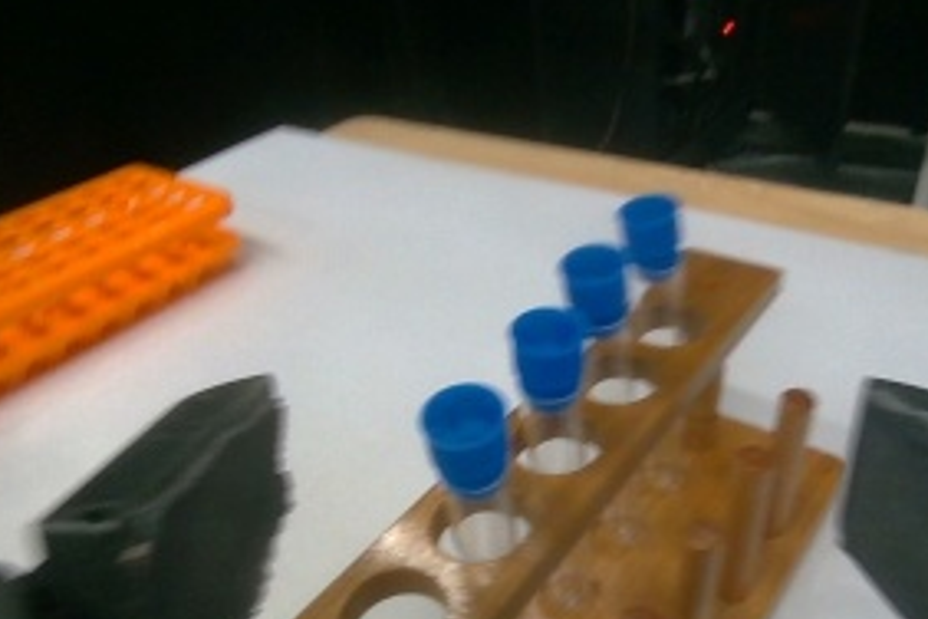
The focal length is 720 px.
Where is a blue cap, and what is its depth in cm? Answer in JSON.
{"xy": [462, 413], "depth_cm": 13.4}
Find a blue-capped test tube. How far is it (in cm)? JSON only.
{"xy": [646, 215], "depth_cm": 18.5}
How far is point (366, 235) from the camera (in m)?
0.48
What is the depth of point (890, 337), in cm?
33.1
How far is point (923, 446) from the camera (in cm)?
7.7
